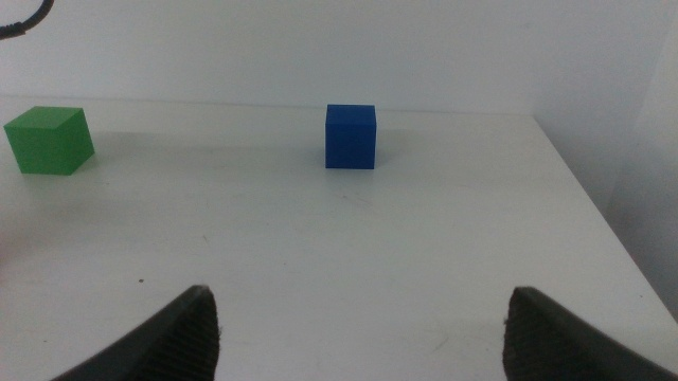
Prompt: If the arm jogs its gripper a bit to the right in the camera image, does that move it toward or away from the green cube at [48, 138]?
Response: Away from

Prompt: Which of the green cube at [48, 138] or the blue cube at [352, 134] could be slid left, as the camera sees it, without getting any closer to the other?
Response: The green cube

